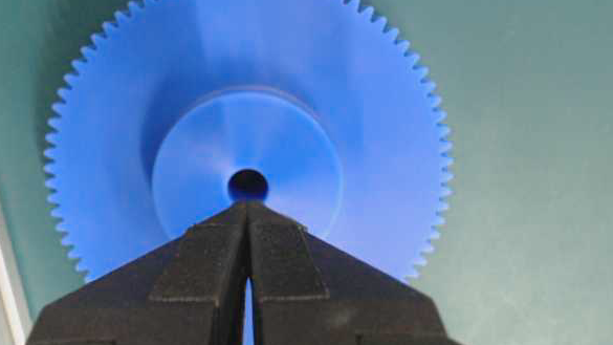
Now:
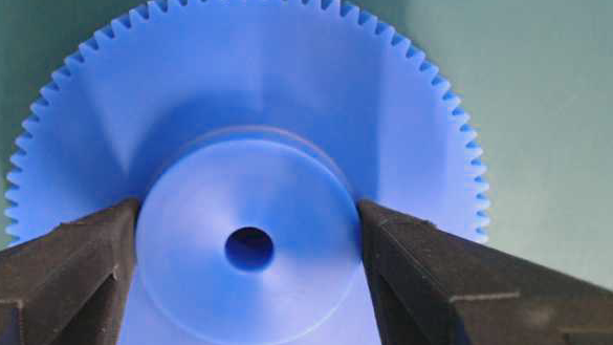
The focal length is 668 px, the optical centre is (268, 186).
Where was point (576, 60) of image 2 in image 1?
out of view
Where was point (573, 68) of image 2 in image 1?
[502, 4]
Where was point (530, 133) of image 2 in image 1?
[477, 66]
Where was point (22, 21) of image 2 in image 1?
[44, 25]
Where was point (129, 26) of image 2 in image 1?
[126, 10]
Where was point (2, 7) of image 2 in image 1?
[28, 16]
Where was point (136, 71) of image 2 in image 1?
[135, 44]
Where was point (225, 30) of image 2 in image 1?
[202, 1]
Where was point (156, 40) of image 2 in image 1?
[148, 17]
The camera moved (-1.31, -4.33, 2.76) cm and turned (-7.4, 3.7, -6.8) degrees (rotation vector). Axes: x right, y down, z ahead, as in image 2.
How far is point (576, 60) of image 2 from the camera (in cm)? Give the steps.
In image 1: out of view, so can't triangulate
Estimated depth ≈ 17.3 cm
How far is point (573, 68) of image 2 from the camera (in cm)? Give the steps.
In image 1: (502, 4)
Lens distortion: small
With the camera's turn undone = (502, 4) rotated by (7.4, -3.7, 6.8) degrees = (489, -60)
Parallax in y = -60 - 68 = -128 px
Pixels from centre = -60 - 186 = -246 px
Depth = (focal length * move down - pixels from centre * move ahead) / parallax = (668 * (-4.33) - (-246) * 2.76) / (-128) = (-2892.44 - (-678.96)) / (-128) = -2213.48 / (-128) = 17.3 cm
